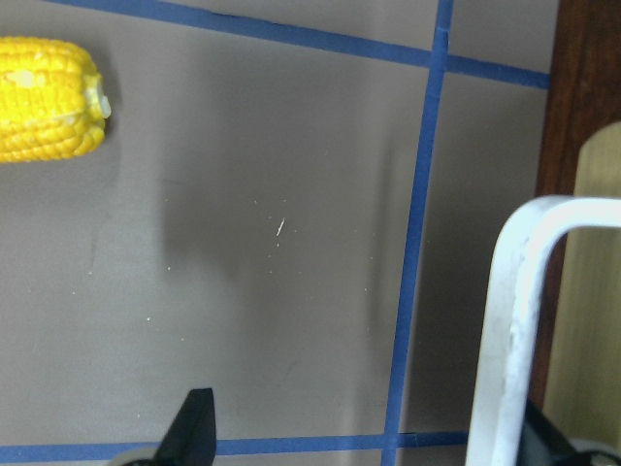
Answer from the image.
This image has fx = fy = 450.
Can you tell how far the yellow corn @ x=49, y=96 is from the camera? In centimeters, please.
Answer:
22 cm
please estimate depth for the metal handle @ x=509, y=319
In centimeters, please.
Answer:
14 cm
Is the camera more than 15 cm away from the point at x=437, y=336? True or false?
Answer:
true
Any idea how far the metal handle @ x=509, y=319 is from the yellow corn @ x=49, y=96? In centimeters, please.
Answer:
22 cm
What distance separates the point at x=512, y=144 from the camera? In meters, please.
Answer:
0.30 m
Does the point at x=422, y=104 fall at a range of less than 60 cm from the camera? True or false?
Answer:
true
